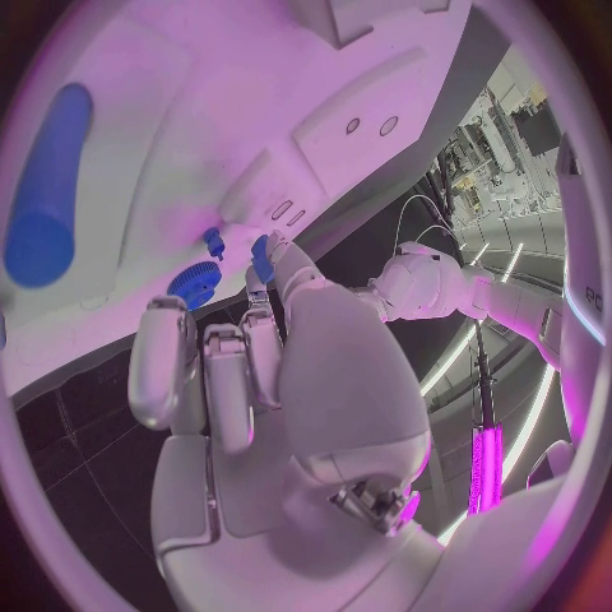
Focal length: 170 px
Hey, which is nearer the camera, the spot at pixel (x=333, y=205) or the spot at pixel (x=211, y=174)?
=> the spot at pixel (x=211, y=174)
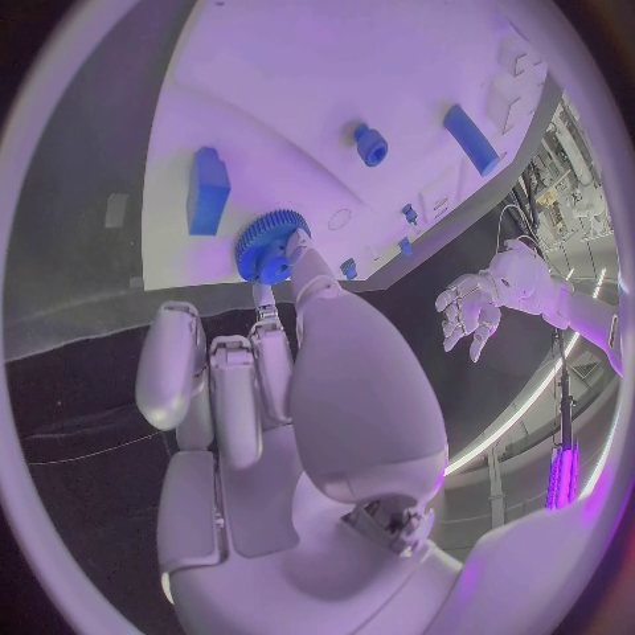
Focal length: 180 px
Hey, which is nearer the camera, the spot at pixel (x=191, y=258) or the spot at pixel (x=361, y=263)?
=> the spot at pixel (x=191, y=258)
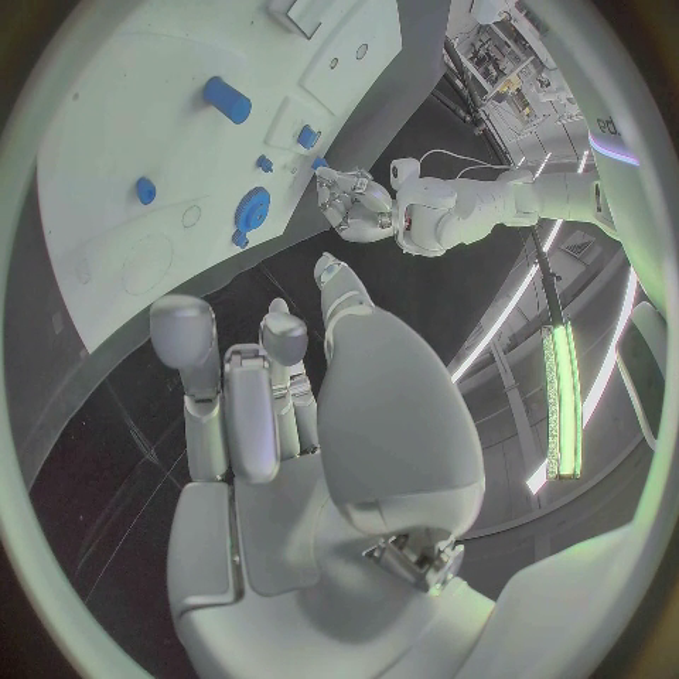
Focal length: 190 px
Hey, which is nearer the camera, the spot at pixel (x=191, y=263) or the spot at pixel (x=443, y=294)?
=> the spot at pixel (x=191, y=263)
